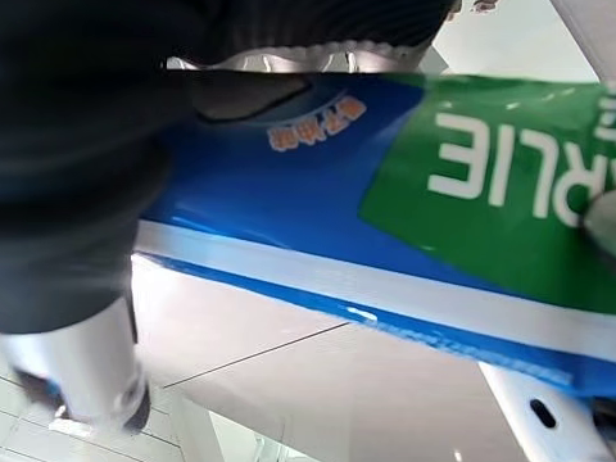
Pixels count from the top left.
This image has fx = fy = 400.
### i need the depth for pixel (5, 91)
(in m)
0.052m

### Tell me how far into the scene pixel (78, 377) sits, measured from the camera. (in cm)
7.3cm

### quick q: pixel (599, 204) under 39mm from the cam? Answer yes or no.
no

